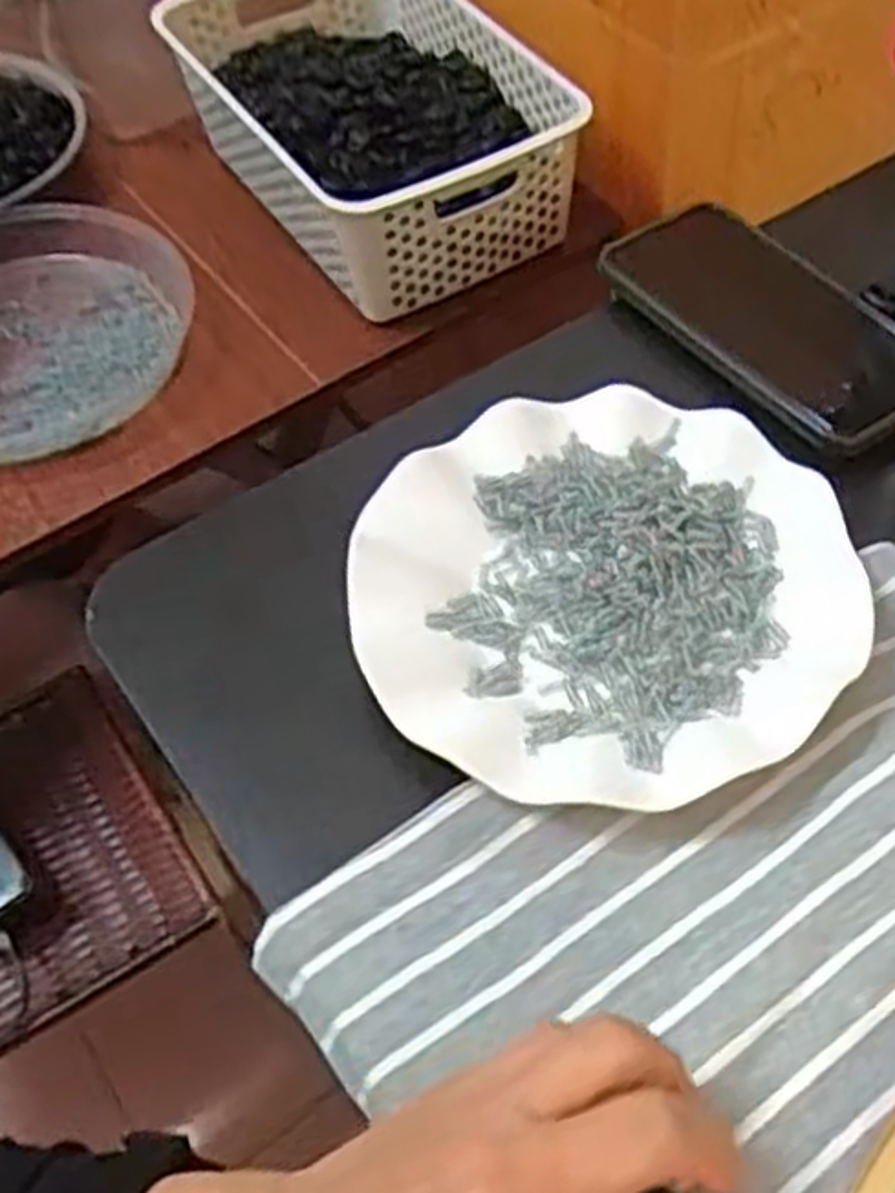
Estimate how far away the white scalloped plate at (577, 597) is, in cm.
43.4
